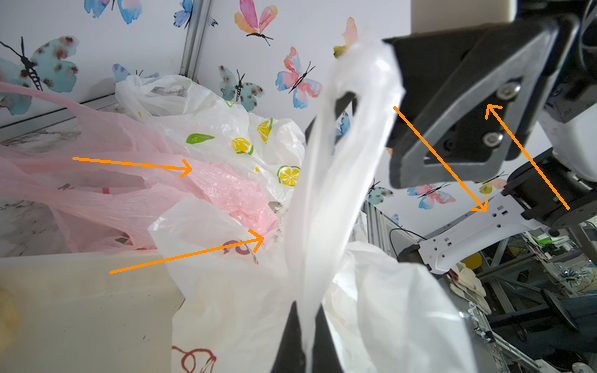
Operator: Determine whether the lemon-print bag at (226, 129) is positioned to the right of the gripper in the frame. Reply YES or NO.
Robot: NO
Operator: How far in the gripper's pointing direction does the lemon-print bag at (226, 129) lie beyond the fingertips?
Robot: Around 37.3 cm
